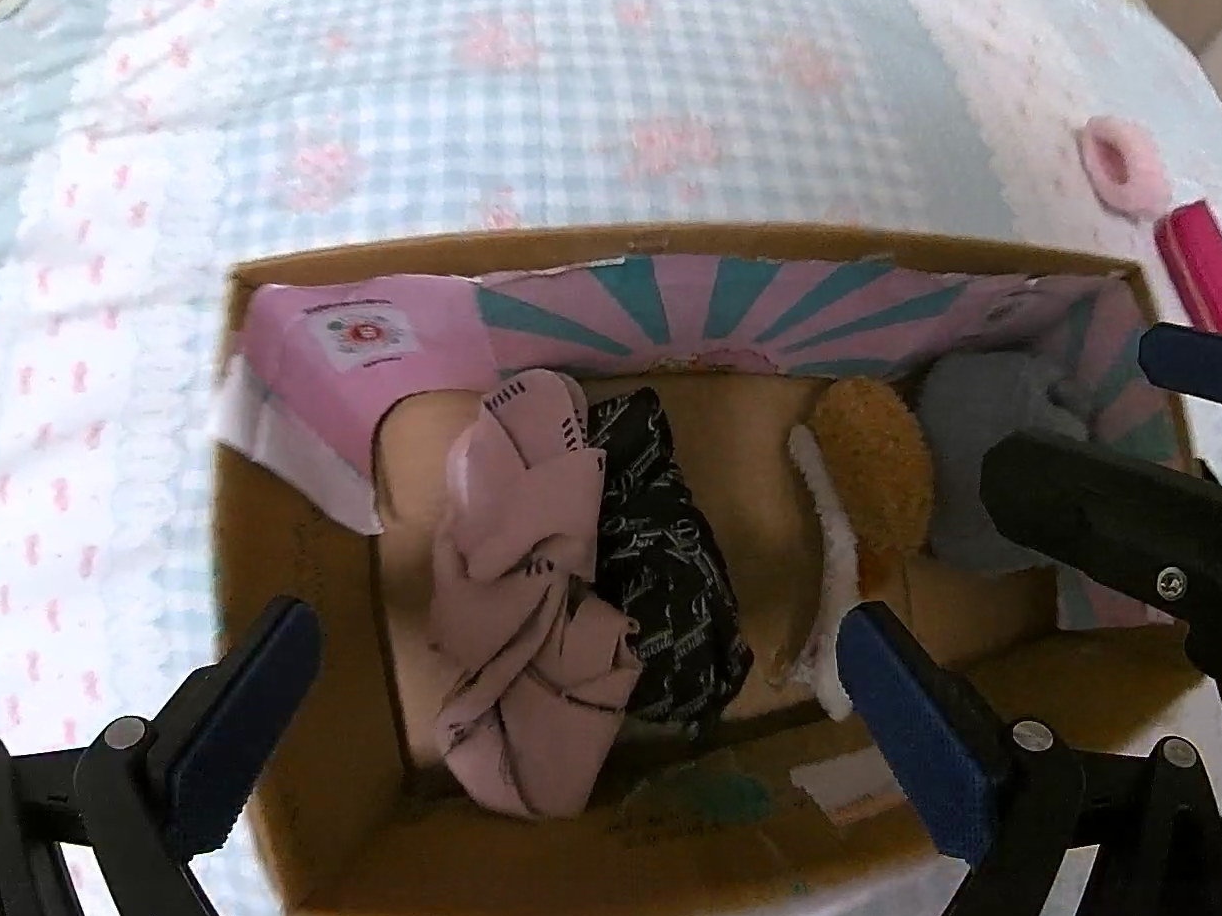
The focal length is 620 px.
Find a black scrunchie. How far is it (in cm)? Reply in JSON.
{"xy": [661, 568], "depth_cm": 19.2}
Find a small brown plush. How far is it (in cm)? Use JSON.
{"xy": [872, 446], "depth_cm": 19.9}
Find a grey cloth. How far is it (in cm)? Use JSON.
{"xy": [972, 401], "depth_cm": 19.1}
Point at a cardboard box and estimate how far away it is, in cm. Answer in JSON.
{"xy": [367, 843], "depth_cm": 15.3}
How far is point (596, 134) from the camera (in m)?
0.266
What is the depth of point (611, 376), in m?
0.228
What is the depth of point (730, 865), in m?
0.129
